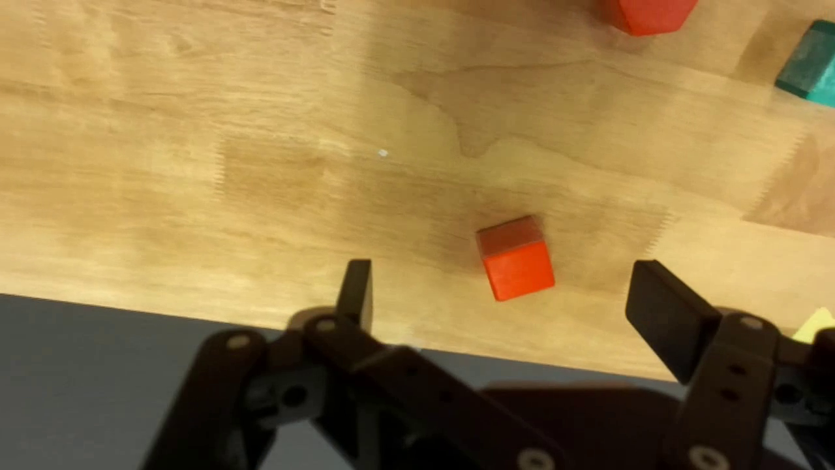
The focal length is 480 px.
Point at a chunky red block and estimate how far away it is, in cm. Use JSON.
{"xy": [511, 243], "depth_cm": 27.9}
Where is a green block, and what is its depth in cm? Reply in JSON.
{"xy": [807, 76], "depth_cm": 23.4}
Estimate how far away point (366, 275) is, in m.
0.143
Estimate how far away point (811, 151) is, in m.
0.276
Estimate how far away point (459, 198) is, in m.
0.284
